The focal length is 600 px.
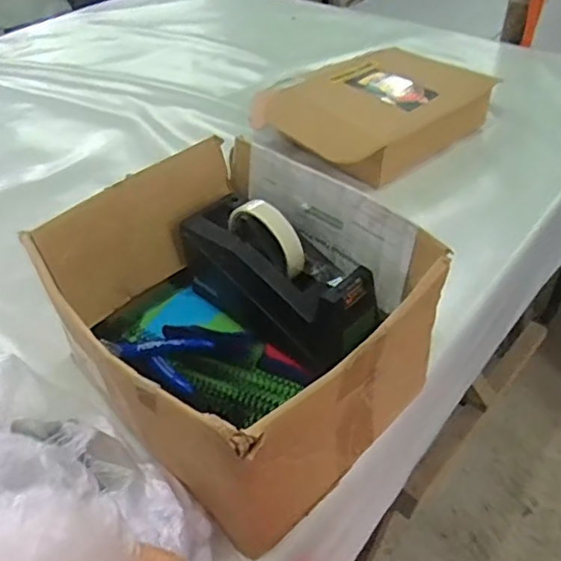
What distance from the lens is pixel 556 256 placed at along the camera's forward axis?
96.6 cm

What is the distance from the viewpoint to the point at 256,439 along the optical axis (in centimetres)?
35.5

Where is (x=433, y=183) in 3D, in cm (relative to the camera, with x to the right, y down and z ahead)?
(21.3, -13.5, 83.3)

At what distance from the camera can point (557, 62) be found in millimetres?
1070

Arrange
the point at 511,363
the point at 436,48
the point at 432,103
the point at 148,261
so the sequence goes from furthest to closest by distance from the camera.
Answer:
the point at 511,363 → the point at 436,48 → the point at 432,103 → the point at 148,261

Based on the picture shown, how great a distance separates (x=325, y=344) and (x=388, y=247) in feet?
0.334

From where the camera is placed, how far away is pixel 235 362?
575mm

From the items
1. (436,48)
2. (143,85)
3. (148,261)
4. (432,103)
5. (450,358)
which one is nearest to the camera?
(148,261)

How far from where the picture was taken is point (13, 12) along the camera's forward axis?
1.861 meters

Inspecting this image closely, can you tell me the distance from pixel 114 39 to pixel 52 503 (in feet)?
3.832

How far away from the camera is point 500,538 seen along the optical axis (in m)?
1.229

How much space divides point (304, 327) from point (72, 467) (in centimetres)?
29.4

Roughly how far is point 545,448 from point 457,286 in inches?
32.85

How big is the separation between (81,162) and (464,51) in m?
0.769

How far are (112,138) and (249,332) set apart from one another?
18.44 inches

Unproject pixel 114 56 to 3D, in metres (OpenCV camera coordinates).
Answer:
(-0.322, -0.433, 1.158)

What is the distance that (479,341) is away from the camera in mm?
774

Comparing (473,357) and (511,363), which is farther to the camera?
(511,363)

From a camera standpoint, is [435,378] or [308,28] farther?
[308,28]

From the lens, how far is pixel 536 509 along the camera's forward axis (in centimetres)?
126.8

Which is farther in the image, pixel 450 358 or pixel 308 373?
pixel 450 358

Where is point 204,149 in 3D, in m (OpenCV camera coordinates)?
(-0.076, -0.130, 0.597)

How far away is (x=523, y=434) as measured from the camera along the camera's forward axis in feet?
4.585
